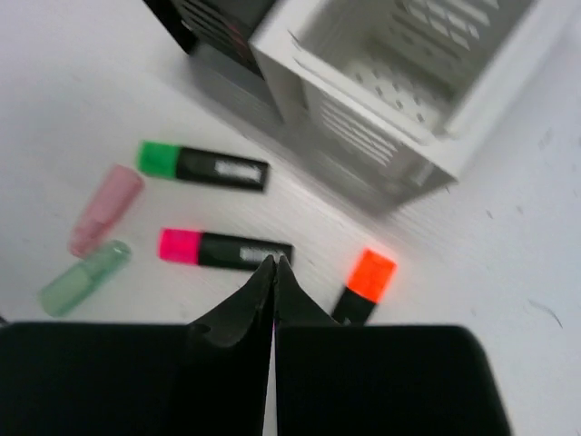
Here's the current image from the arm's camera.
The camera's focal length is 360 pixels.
I need to know: is the pink-capped highlighter located at x=222, y=250 over 17 cm from the camera? Yes or no? If it isn't there, say "skip".
Answer: yes
From where this photo was taken, how far away is the surface at x=172, y=260?
Answer: about 28.2 cm
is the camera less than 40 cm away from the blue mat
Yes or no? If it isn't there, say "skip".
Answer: skip
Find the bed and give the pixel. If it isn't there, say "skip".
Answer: skip
Need depth of the orange-capped highlighter from the camera. If it isn't there, say "skip".
Answer: about 26.1 cm
From the camera, how far is the surface at x=564, y=340?
Answer: about 25.7 cm
